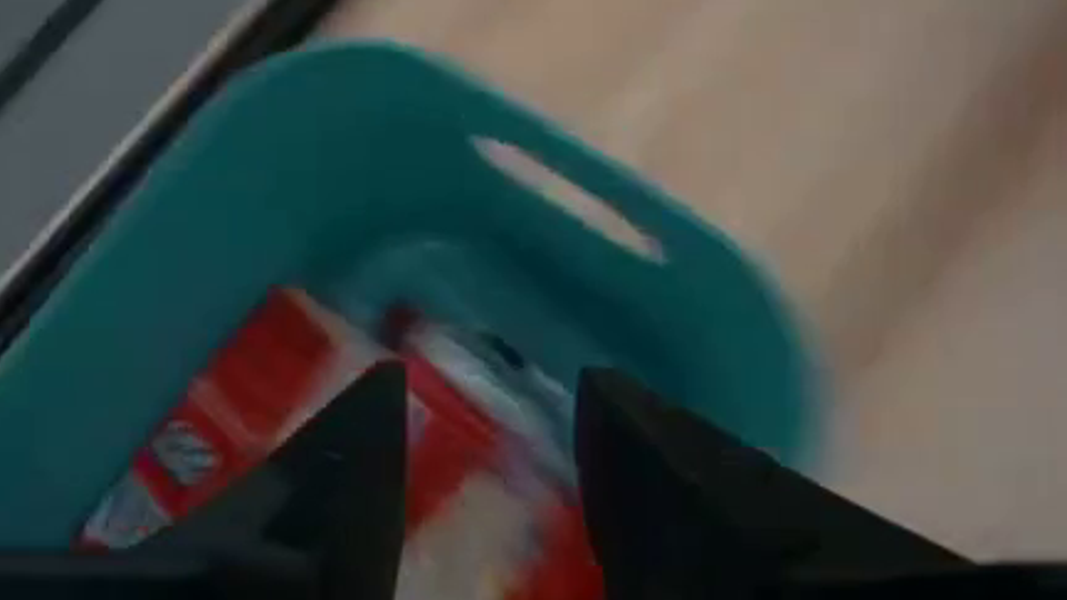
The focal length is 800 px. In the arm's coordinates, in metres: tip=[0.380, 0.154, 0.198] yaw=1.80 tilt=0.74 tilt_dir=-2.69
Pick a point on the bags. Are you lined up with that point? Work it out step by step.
Bags: pixel (228, 420)
Where the gripper would land if it went straight down: (570, 511)
Error right in the picture ≈ -0.119 m
Error up in the picture ≈ 0.031 m
Picture right, in the arm's axes = (cos(yaw), sin(yaw)) = (cos(1.80), sin(1.80)) = (-0.227, 0.974)
Picture up, in the arm's axes = (-sin(yaw), cos(yaw)) = (-0.974, -0.227)
Move = error right × picture right + error up × picture up = -0.119 × (-0.227, 0.974) + 0.031 × (-0.974, -0.227) = (-0.003, -0.123) m
Target = tip + move = (0.380, 0.154) + (-0.003, -0.123) = (0.377, 0.031) m
Distance to move = √((-0.003)² + (-0.123)²) = 0.123 m
Lined up (within 0.02 m)? 0.123 ≥ 0.02, so no
